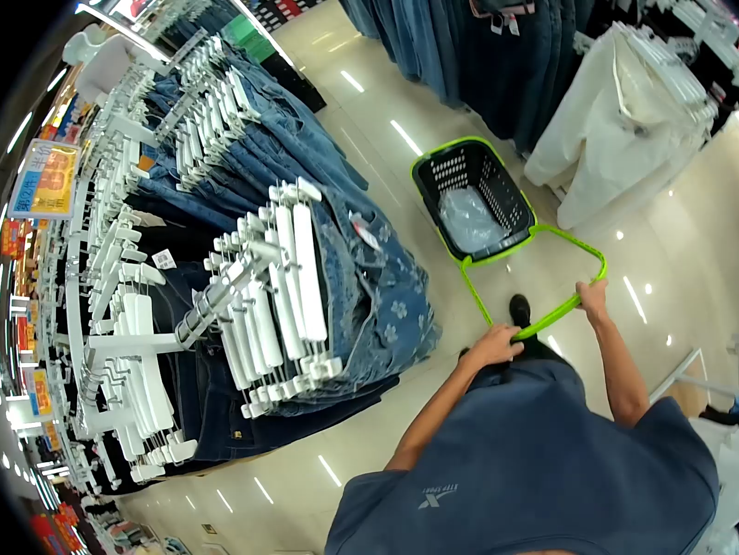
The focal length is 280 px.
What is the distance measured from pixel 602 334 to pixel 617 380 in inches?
4.21

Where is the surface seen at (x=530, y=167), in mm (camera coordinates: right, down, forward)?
(809, -589, 1220)

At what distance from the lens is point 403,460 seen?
383mm

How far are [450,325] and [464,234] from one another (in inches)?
19.34

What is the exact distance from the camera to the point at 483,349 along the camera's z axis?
51.8 centimetres

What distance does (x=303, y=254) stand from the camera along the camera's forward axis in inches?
15.38

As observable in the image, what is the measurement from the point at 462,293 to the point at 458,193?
561 mm

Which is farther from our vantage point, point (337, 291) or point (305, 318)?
point (337, 291)

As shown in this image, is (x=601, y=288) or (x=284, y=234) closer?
(x=284, y=234)

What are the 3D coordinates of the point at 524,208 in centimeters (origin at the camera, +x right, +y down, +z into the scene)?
(62.2, -29.4, 101.4)

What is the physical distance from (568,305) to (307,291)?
54.3 centimetres

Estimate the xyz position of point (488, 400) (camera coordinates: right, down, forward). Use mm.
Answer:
(196, 205, 411)

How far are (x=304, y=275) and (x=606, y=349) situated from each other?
536 mm

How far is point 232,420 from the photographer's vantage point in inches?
14.90

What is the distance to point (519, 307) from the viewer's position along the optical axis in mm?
1252

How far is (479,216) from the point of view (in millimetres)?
1440

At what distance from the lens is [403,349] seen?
552 mm

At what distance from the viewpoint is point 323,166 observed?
75.9 cm

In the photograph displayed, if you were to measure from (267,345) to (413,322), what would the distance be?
339 mm

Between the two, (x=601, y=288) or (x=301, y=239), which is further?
(x=601, y=288)

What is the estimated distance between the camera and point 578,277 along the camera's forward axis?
3.985 feet
